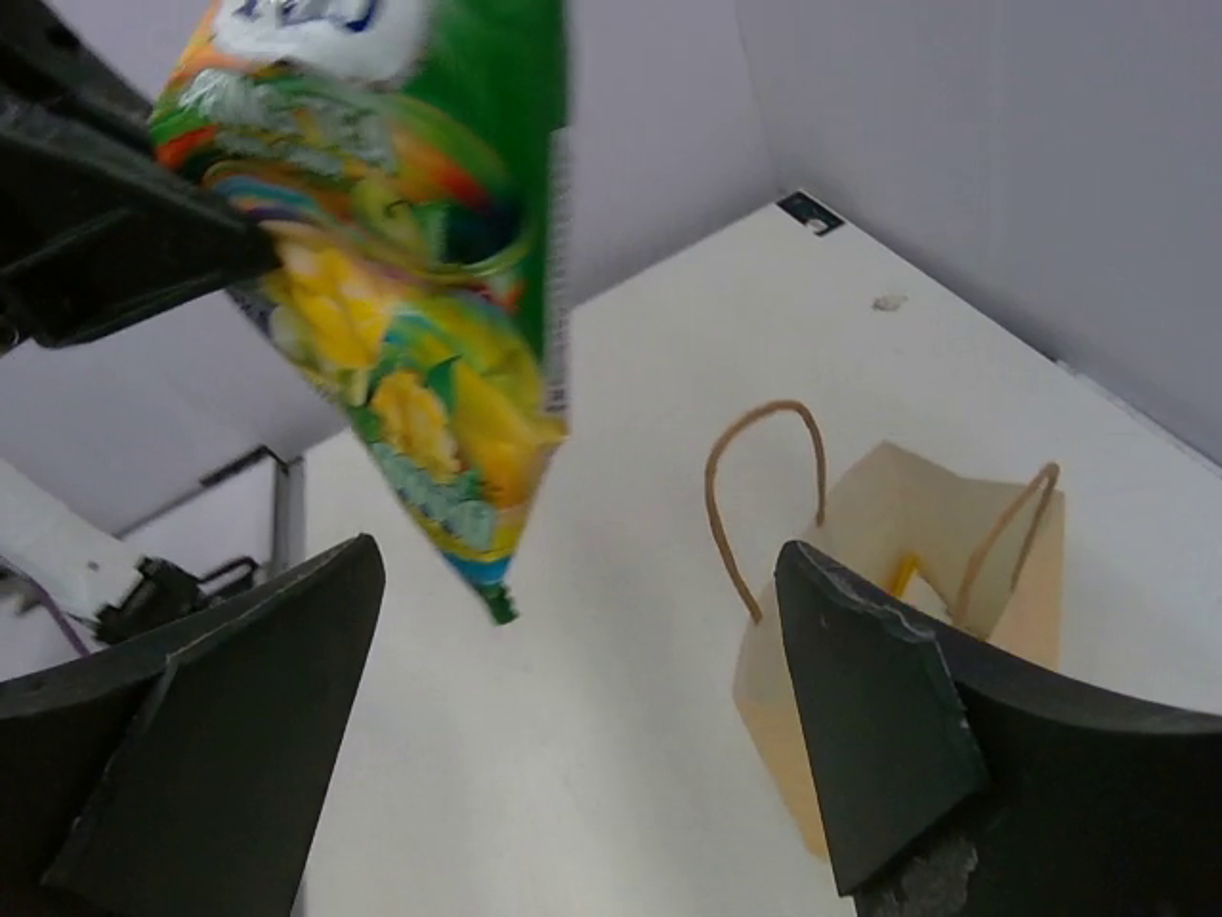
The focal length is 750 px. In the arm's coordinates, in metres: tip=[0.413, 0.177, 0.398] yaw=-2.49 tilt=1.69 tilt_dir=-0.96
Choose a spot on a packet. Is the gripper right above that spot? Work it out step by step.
Packet: pixel (388, 134)
Spot straight below the gripper: below the picture
Offset right in the picture ≈ -0.012 m
Offset up in the picture ≈ 0.043 m
Picture right, in the arm's axes = (cos(yaw), sin(yaw)) = (cos(-2.49), sin(-2.49)) = (-0.795, -0.606)
Picture up, in the arm's axes = (-sin(yaw), cos(yaw)) = (0.606, -0.795)
Move = offset right × picture right + offset up × picture up = -0.012 × (-0.795, -0.606) + 0.043 × (0.606, -0.795) = (0.036, -0.027) m
Goal = tip + move = (0.413, 0.177) + (0.036, -0.027) = (0.449, 0.150) m
Distance to move = √(0.036² + (-0.027)²) = 0.045 m
Lined up (within 0.02 m)? 0.045 ≥ 0.02, so no
